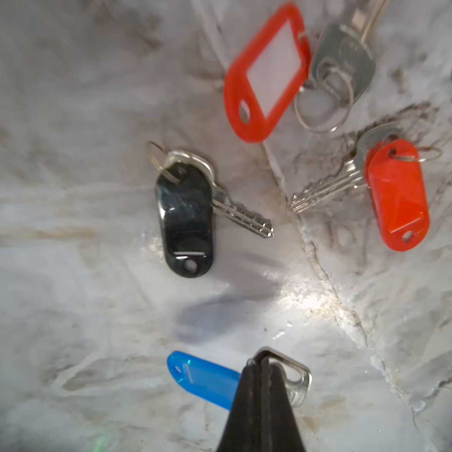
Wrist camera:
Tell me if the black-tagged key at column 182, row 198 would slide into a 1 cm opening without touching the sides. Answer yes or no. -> No.
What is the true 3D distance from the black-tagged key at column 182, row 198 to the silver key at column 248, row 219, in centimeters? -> The 3D distance between the black-tagged key at column 182, row 198 and the silver key at column 248, row 219 comes to 2.9 cm.
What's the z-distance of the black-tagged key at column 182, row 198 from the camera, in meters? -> The camera is separated from the black-tagged key at column 182, row 198 by 0.106 m.
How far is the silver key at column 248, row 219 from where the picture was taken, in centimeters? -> The silver key at column 248, row 219 sits 11.4 cm from the camera.
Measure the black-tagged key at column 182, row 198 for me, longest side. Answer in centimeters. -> The longest visible dimension of the black-tagged key at column 182, row 198 is 4.9 cm.
